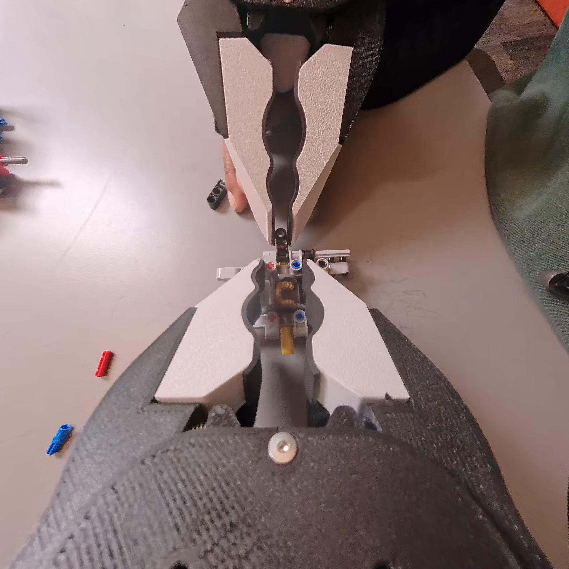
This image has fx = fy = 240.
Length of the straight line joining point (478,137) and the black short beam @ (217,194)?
Looks like 0.23 m.
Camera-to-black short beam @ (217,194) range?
I'd estimate 0.18 m.
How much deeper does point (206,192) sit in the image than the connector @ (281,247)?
Just about 0.03 m.
